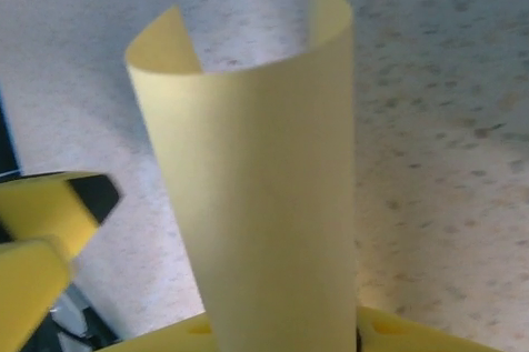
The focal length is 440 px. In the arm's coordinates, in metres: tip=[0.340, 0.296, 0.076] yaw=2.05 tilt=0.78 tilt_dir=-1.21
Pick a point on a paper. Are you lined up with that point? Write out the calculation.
Paper: pixel (263, 215)
Going straight down, the gripper lands at: (441, 217)
Error right in the image ≈ 0.020 m (measured parallel to the ground, though from here the point appears left of the landing spot)
Error up in the image ≈ 0.044 m
Image right, in the arm's axes = (cos(yaw), sin(yaw)) = (cos(2.05), sin(2.05)) = (-0.461, 0.887)
Image up, in the arm's axes = (-sin(yaw), cos(yaw)) = (-0.887, -0.461)
Move = error right × image right + error up × image up = 0.020 × (-0.461, 0.887) + 0.044 × (-0.887, -0.461) = (-0.048, -0.003) m
Target = tip + move = (0.340, 0.296) + (-0.048, -0.003) = (0.292, 0.293) m
Length of the move = √((-0.048)² + (-0.003)²) = 0.048 m
Lined up (within 0.02 m)? 0.048 ≥ 0.02, so no
